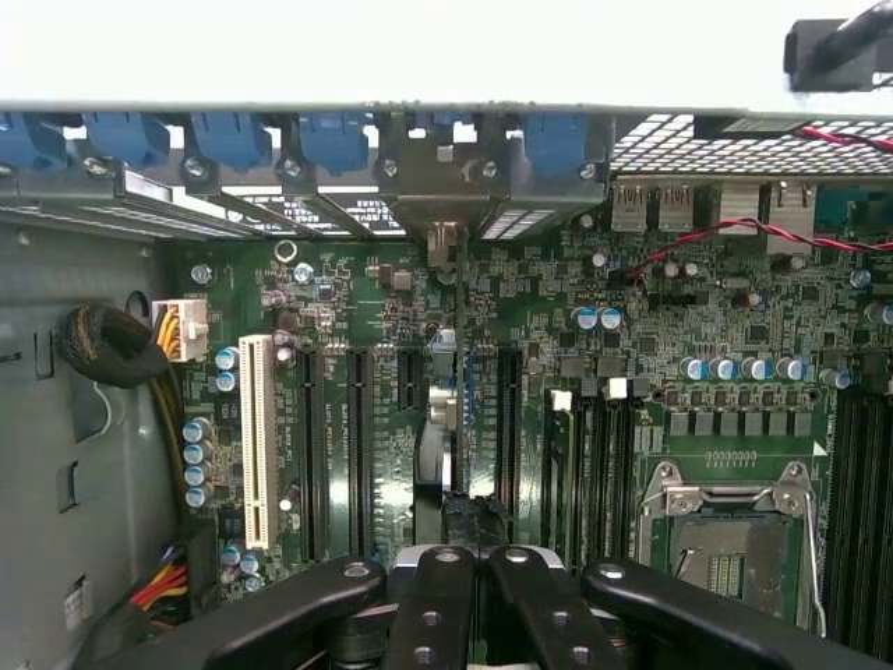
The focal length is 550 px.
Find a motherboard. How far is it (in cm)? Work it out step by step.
Location: (639, 411)
Edge pixels: (184, 394), (840, 428)
Apparent span = √((840 − 184)² + (428 − 394)²) = 657 px
Real span ≈ 27.7 cm
Depth = focal length × real span / apparent span = 550 × 27.7 / 657 = 23.2 cm
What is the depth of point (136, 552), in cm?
20.6
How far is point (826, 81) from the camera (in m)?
0.07
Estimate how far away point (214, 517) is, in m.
0.23
